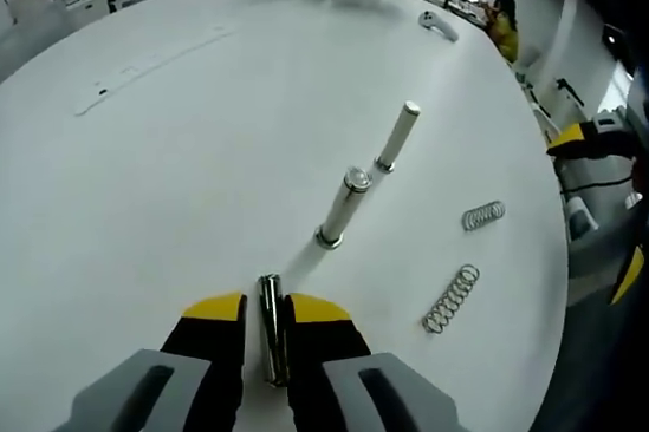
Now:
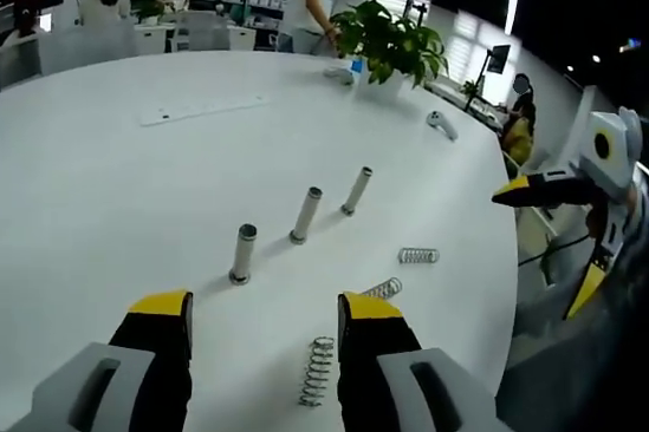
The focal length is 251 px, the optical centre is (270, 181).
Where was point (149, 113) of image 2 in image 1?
[84, 95]
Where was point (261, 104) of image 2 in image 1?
[223, 35]
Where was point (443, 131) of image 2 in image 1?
[441, 32]
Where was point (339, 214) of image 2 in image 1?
[376, 171]
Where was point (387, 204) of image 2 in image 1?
[424, 141]
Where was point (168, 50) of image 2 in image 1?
[112, 12]
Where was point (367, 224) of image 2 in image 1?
[413, 179]
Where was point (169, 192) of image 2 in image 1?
[122, 211]
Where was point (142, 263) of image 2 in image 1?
[120, 344]
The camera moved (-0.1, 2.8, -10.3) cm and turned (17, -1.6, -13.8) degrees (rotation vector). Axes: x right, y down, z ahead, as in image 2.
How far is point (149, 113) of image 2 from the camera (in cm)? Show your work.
Same point in image 1: (84, 95)
Lens distortion: too large to triangulate
Depth ≈ 38.6 cm
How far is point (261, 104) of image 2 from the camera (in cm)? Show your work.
Same point in image 1: (223, 35)
Lens distortion: too large to triangulate
Depth ≈ 49.9 cm
